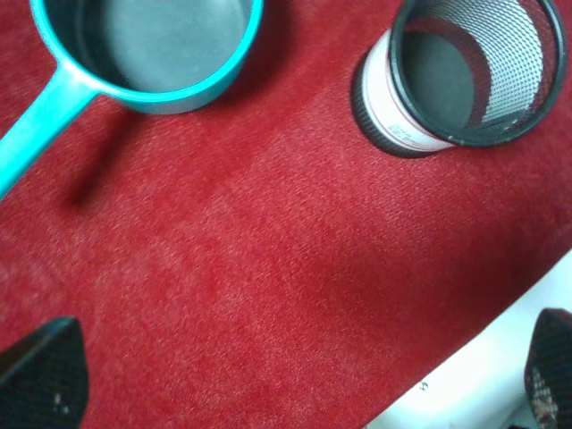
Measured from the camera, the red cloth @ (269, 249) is 349 mm away.
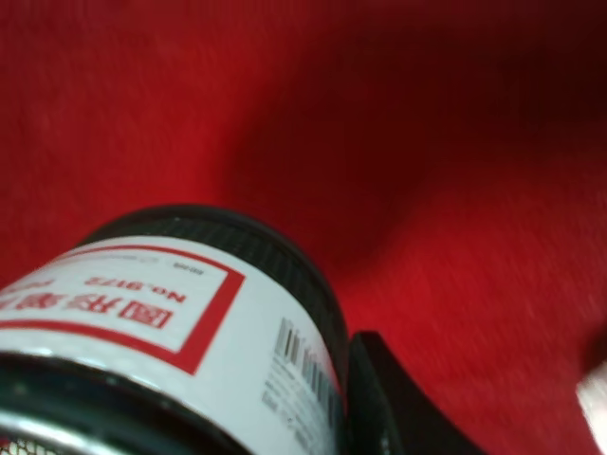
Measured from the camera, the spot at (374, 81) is 229 mm away.
